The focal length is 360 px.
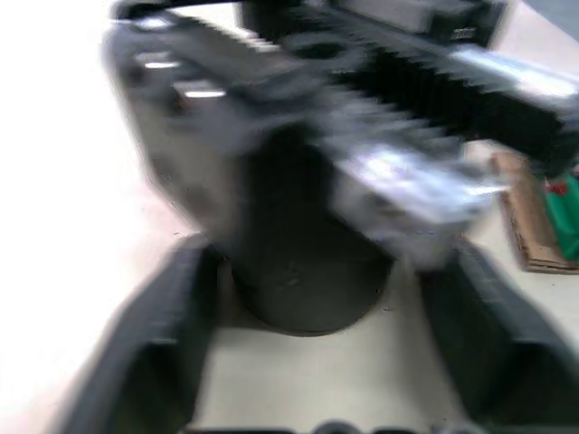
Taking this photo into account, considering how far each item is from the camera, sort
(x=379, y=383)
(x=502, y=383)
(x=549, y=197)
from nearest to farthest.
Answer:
(x=502, y=383) → (x=379, y=383) → (x=549, y=197)

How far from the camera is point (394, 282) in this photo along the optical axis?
4.03 inches

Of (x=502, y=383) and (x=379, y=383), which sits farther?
(x=379, y=383)

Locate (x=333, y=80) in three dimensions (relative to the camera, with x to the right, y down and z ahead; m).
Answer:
(0.007, -0.021, 0.055)

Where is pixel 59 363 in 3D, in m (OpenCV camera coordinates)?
(-0.056, 0.036, 0.085)

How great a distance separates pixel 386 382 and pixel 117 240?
8.8 centimetres

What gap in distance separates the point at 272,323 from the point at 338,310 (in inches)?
0.83

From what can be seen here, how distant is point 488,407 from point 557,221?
7.4 cm

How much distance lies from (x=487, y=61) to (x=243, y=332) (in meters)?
0.079

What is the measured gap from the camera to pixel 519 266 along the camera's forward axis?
0.362 ft

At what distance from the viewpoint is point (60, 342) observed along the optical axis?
0.089 meters

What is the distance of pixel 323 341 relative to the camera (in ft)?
0.296

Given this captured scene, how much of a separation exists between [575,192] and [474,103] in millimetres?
75

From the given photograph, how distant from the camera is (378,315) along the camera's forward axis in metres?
0.095

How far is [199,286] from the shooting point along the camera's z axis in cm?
7.1

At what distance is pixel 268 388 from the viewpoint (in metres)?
0.082

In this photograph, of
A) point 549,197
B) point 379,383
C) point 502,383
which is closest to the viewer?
point 502,383

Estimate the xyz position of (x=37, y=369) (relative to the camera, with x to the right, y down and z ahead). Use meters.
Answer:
(-0.060, 0.037, 0.084)

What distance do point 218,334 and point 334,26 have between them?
0.076m

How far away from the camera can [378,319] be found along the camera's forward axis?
0.095m

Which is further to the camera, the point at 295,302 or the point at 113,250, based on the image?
the point at 113,250

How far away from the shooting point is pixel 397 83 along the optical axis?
0.200ft
